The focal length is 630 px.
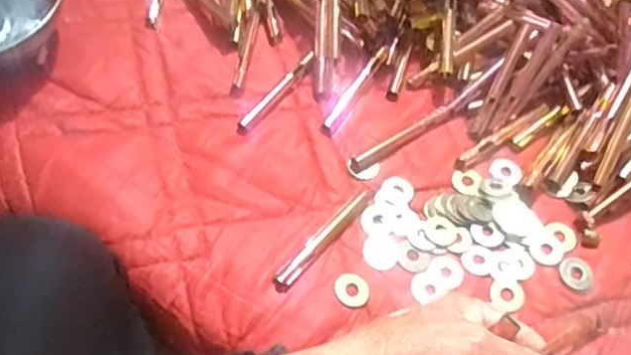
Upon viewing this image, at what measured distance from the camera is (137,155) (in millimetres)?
430

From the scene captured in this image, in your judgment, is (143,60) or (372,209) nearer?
(372,209)

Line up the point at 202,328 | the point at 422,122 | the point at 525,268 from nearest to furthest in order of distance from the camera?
1. the point at 202,328
2. the point at 525,268
3. the point at 422,122

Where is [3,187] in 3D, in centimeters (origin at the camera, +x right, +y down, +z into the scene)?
(-20.4, 0.7, 40.9)

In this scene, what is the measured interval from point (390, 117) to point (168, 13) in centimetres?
19.4

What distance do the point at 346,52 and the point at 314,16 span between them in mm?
39

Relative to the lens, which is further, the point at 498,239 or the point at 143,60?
the point at 143,60

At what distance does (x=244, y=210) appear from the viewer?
42.1cm

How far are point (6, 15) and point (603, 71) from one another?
45.5 cm

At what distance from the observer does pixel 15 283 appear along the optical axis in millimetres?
352

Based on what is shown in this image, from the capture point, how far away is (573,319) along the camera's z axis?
1.340ft

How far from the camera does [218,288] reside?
389mm

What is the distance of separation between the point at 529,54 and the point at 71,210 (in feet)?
1.115

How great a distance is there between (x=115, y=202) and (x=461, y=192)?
23.5 cm

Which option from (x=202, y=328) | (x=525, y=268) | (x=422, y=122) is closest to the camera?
(x=202, y=328)

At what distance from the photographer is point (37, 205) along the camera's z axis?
403 mm

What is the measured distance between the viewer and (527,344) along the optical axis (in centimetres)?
30.9

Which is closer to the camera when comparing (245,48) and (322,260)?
(322,260)

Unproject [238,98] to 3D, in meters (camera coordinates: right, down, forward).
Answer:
(-0.058, -0.059, 0.475)

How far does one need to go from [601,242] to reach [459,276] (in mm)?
106

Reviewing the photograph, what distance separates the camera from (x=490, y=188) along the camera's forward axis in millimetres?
450

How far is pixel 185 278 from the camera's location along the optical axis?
1.278ft

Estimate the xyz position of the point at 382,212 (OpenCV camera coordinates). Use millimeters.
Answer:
(45, 24, 432)
